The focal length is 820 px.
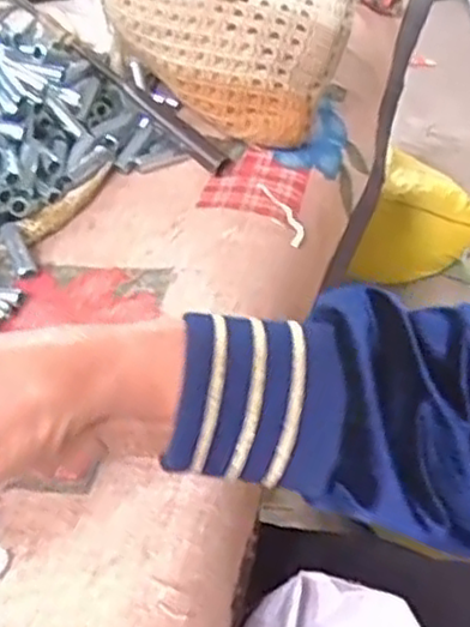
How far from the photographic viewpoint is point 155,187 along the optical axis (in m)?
0.588

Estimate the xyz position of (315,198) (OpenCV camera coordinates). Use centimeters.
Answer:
(5.9, -8.5, 60.0)

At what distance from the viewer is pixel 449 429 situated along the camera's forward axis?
12.50 inches

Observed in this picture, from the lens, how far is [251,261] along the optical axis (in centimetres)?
51.6

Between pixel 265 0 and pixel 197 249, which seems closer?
pixel 197 249

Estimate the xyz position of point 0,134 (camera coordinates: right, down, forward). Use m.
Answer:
(-0.158, -0.120, 0.551)

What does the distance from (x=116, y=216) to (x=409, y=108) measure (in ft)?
4.125

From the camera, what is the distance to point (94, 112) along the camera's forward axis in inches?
24.36

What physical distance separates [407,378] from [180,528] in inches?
4.81

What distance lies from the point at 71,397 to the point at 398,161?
109.3 centimetres

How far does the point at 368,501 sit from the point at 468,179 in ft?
4.615

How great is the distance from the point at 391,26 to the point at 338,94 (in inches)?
8.51

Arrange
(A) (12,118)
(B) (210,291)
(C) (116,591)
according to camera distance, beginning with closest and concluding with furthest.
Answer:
(C) (116,591) → (B) (210,291) → (A) (12,118)

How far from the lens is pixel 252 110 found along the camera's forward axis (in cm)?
60.1

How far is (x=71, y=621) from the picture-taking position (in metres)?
0.341

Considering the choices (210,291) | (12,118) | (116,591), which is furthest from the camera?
(12,118)

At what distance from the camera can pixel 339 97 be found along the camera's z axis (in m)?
0.690

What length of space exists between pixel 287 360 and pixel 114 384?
7.1cm

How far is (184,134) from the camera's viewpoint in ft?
1.957

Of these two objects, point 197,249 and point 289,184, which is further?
point 289,184

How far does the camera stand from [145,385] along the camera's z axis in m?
0.311

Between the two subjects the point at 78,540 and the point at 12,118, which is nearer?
the point at 78,540

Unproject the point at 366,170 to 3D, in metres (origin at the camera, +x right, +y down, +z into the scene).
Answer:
(0.110, -0.120, 0.685)
